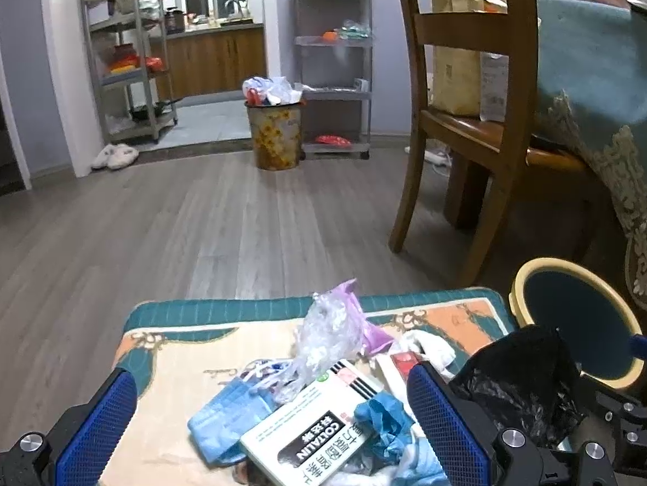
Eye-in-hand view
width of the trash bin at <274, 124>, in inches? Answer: approx. 8.1 in
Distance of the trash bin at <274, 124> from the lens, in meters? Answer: approx. 1.253 m
